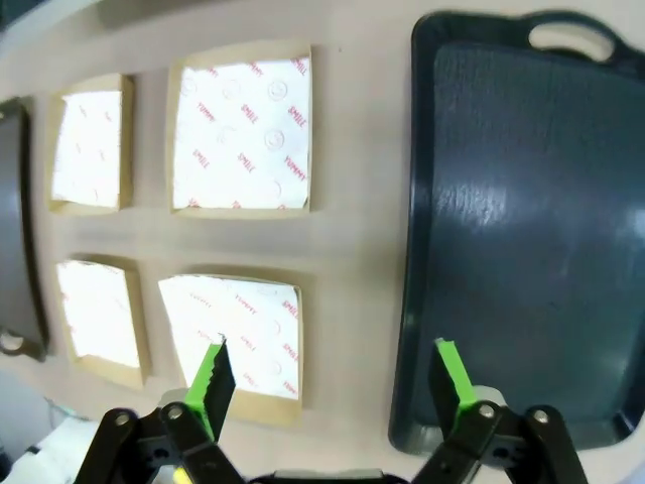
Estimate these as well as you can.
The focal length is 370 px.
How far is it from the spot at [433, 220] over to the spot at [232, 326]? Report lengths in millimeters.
214 millimeters.
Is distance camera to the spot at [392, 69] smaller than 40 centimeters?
Yes.
